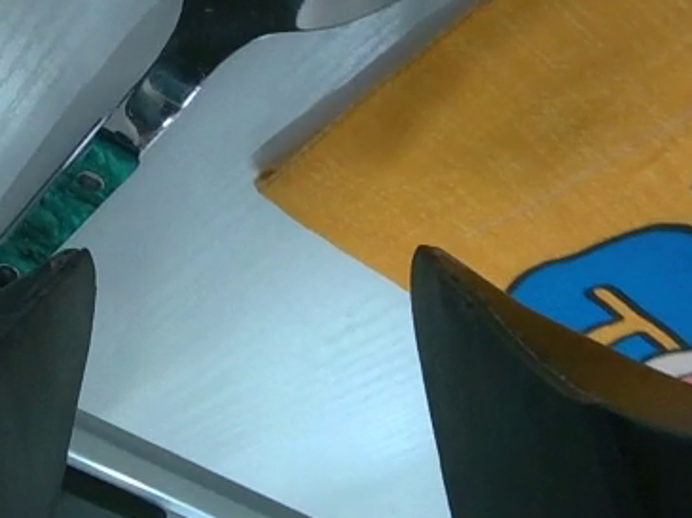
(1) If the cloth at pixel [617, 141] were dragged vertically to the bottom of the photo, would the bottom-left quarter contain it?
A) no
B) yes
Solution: A
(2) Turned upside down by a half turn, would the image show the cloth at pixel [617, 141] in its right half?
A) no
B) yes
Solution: A
